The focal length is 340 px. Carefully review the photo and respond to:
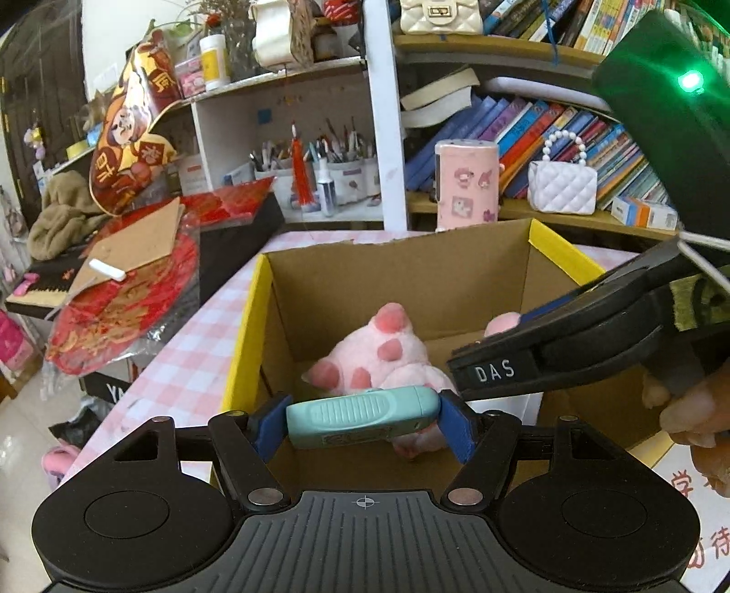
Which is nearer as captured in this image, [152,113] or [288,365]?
[288,365]

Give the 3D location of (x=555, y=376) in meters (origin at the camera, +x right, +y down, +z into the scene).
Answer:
(0.050, 0.016, 0.079)

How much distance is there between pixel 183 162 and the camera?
669mm

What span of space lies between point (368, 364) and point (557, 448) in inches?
5.79

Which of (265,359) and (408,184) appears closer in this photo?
(265,359)

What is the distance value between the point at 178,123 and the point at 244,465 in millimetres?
815

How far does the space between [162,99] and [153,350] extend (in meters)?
0.55

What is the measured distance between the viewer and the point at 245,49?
0.51 m

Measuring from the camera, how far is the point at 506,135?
0.49 meters

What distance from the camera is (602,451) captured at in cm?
7.0

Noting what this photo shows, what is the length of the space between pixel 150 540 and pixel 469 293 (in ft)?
0.96

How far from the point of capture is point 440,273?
28.1 centimetres

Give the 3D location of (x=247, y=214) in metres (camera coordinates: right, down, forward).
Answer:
(-0.200, -0.167, 0.529)

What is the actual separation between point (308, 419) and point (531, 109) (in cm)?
59.3

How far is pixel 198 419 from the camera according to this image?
0.872 ft

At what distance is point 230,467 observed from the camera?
0.224 feet

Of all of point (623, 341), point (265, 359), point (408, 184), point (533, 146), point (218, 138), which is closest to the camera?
point (623, 341)

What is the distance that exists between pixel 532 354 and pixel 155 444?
0.353ft

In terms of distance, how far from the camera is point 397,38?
15.18 inches

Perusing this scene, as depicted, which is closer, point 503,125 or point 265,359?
point 265,359

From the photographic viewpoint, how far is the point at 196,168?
2.161 feet

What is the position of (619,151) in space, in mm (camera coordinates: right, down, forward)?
(452, -293, 435)

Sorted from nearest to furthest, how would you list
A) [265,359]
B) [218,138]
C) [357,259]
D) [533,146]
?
[265,359] → [357,259] → [533,146] → [218,138]
